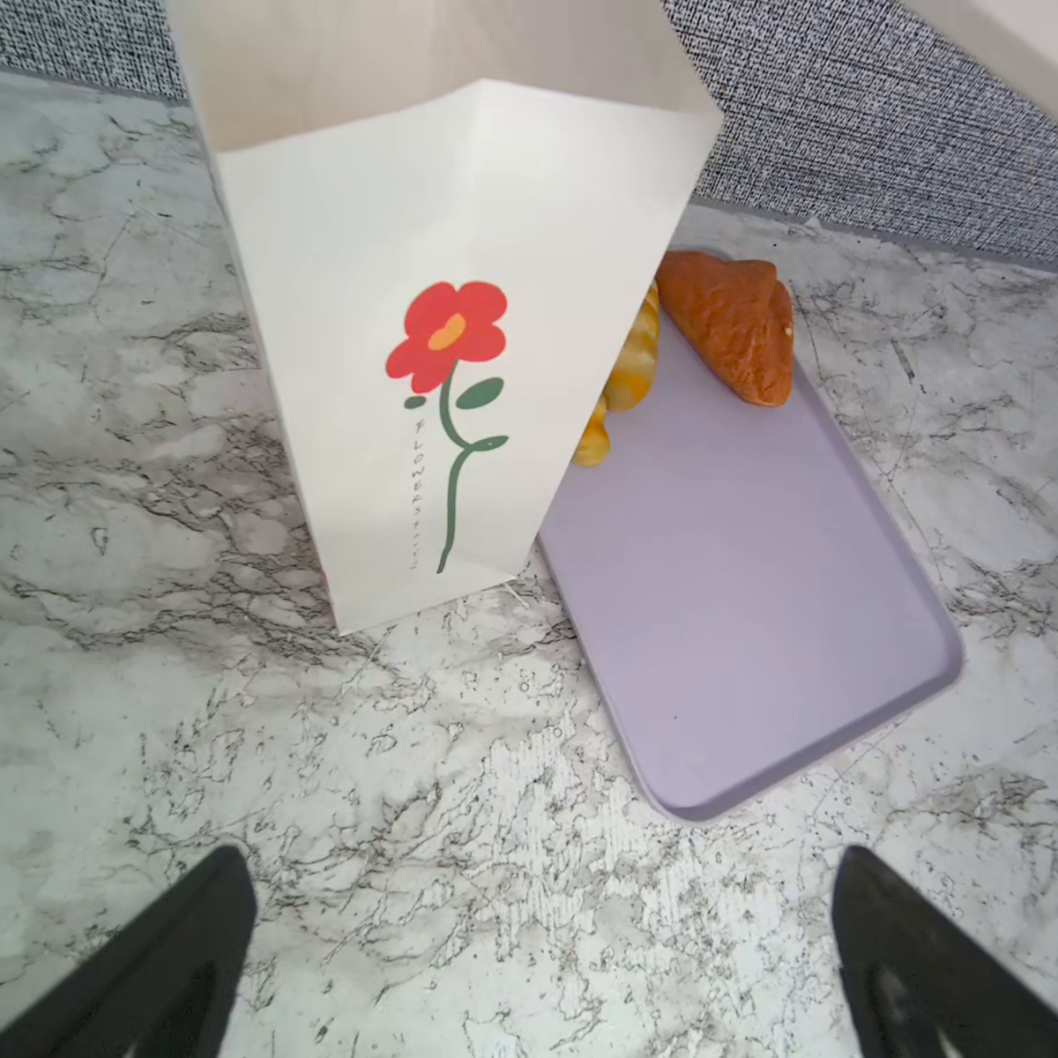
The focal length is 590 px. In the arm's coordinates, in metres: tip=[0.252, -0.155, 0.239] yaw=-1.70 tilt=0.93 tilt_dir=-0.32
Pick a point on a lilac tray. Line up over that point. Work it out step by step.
Lilac tray: pixel (760, 619)
Where the gripper would land: (417, 854)
Error right in the image: about 0.216 m
Error up in the image: about 0.129 m
Image right, in the arm's axes = (cos(yaw), sin(yaw)) = (cos(-1.70), sin(-1.70)) = (-0.129, -0.992)
Image up, in the arm's axes = (-sin(yaw), cos(yaw)) = (0.992, -0.129)
Move = error right * image right + error up * image up = 0.216 * (-0.129, -0.992) + 0.129 * (0.992, -0.129) = (0.100, -0.231) m
Goal = tip + move = (0.252, -0.155) + (0.100, -0.231) = (0.352, -0.386) m
Distance to move = sqrt(0.100^2 + (-0.231)^2) = 0.252 m
Lined up before moving (within 0.02 m)? 0.252 >= 0.02, so no
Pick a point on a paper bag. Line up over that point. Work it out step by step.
Paper bag: pixel (460, 152)
Where the gripper would land: (417, 854)
Error right in the image: about -0.019 m, after correcting for the viewing angle (in raw pixels, the point is right of the landing spot)
Error up in the image: about 0.126 m
Image right, in the arm's axes = (cos(yaw), sin(yaw)) = (cos(-1.70), sin(-1.70)) = (-0.129, -0.992)
Image up, in the arm's axes = (-sin(yaw), cos(yaw)) = (0.992, -0.129)
Move = error right * image right + error up * image up = -0.019 * (-0.129, -0.992) + 0.126 * (0.992, -0.129) = (0.127, 0.003) m
Goal = tip + move = (0.252, -0.155) + (0.127, 0.003) = (0.379, -0.152) m
Distance to move = sqrt(0.127^2 + 0.003^2) = 0.127 m
Lined up before moving (within 0.02 m)? 0.127 >= 0.02, so no
